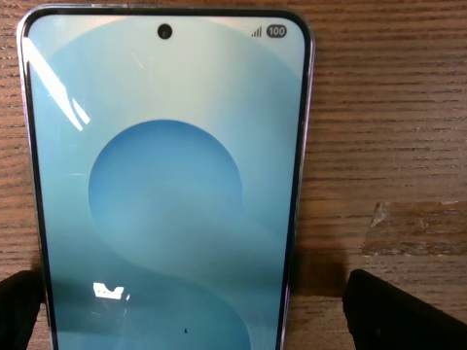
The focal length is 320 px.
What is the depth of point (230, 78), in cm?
7.7
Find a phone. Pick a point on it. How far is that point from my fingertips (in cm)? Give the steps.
Where the fingertips would meet: pixel (191, 287), depth ≈ 9.5 cm
Phone: pixel (166, 88), depth ≈ 7.8 cm
Forward = object depth - fingertip depth = 7.8 - 9.5 = -1.7 cm
Right of the fingertips ≈ -0.6 cm
Down from the fingertips ≈ -5.5 cm
Straight-line distance = √(forward² + right² + down²) = √((-1.7)² + (-0.6)² + (-5.5)²) = 5.8 cm
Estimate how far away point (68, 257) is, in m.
0.087
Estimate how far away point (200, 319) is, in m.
0.093
